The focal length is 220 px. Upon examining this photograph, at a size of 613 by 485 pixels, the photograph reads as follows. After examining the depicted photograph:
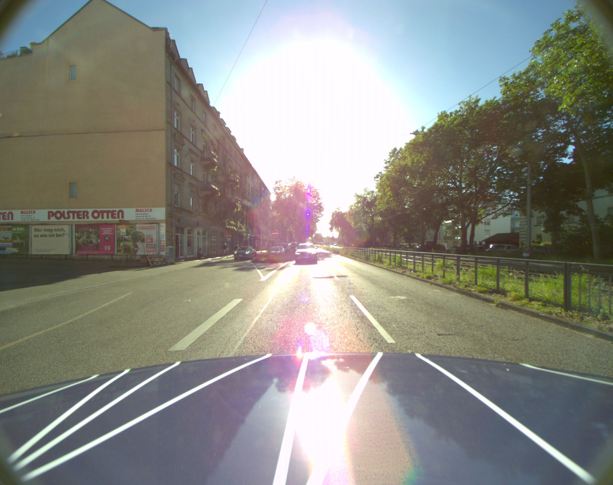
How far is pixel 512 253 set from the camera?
989 inches

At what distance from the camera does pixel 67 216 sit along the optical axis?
18.5 meters

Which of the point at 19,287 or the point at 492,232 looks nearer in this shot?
the point at 19,287

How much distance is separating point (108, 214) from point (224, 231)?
1318 centimetres

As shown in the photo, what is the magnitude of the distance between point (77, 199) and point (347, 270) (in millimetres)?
23243

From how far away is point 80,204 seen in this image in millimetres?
18351

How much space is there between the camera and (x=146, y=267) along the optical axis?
15531mm

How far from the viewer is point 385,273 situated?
11.1m

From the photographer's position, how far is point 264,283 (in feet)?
30.9

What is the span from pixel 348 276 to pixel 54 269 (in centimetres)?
1866

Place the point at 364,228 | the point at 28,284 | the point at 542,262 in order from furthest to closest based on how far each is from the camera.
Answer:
the point at 364,228 → the point at 542,262 → the point at 28,284

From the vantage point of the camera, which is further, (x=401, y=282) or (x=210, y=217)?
(x=210, y=217)

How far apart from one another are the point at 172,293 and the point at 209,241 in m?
19.1

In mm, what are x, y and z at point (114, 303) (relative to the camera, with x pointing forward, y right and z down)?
(6749, -6051, 1839)

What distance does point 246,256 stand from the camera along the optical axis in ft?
76.3

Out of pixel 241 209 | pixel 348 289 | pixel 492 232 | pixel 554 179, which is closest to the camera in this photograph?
pixel 348 289

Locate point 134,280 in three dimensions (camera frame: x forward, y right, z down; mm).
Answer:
(11280, -9081, 1832)

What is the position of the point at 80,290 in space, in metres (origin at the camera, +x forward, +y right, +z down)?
(8.79, -9.27, 1.86)

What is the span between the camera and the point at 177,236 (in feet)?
73.7

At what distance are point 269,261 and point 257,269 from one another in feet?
16.2

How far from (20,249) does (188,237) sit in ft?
43.7

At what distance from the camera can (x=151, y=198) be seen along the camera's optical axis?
17.7m

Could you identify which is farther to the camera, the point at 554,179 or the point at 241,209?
the point at 241,209
